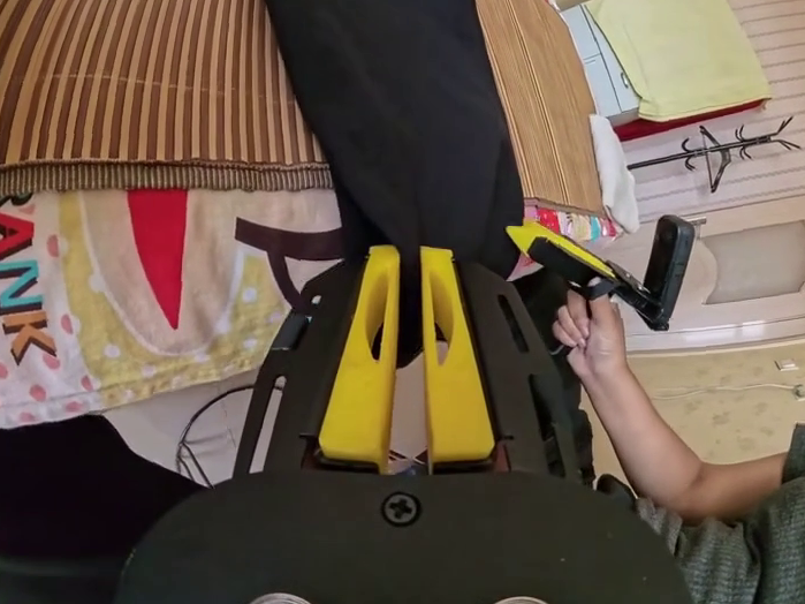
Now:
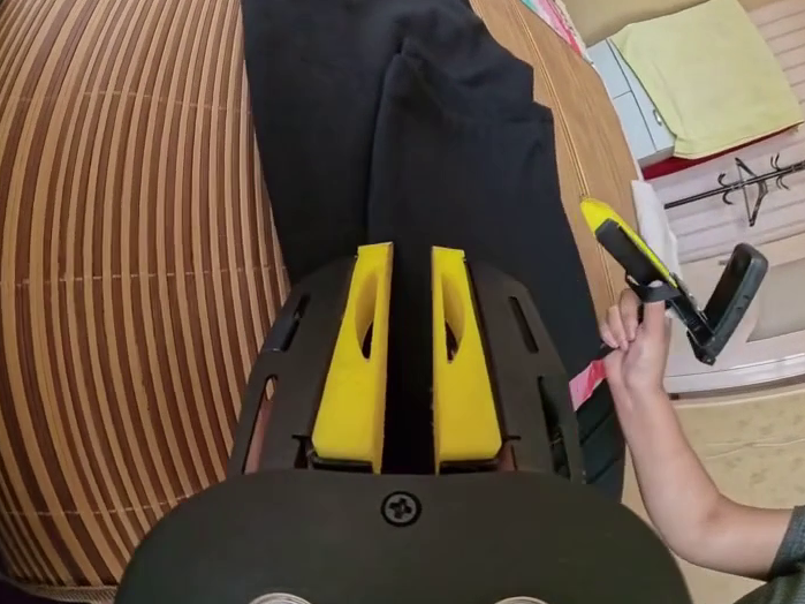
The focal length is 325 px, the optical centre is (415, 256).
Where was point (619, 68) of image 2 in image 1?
[590, 32]
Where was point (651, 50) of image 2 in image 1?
[623, 17]
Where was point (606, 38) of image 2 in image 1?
[580, 3]
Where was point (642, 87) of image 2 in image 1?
[611, 51]
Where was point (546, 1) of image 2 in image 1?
out of view
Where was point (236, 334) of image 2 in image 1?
out of view
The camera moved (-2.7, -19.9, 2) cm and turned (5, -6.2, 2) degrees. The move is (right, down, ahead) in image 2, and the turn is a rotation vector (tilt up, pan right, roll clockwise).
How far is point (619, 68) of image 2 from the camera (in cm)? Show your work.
Match in image 1: (590, 32)
Lens distortion: too large to triangulate
Estimated depth ≈ 191.9 cm
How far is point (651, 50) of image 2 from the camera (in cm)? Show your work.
Match in image 1: (623, 17)
Lens distortion: too large to triangulate
Estimated depth ≈ 172.6 cm
